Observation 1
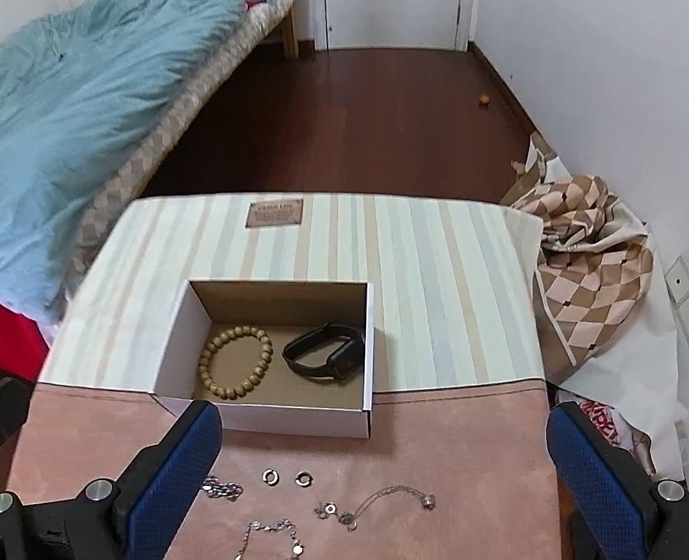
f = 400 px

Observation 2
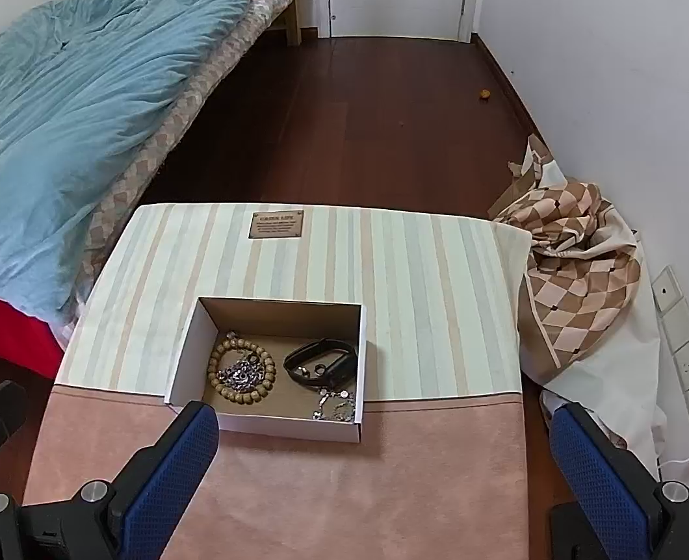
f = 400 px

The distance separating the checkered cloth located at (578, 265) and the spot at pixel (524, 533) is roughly 645mm.
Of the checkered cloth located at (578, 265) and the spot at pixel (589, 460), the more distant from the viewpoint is the checkered cloth located at (578, 265).
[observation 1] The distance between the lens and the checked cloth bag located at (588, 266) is 739mm.
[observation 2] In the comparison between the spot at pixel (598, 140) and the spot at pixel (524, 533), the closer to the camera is the spot at pixel (524, 533).
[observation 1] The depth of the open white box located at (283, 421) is 308mm.
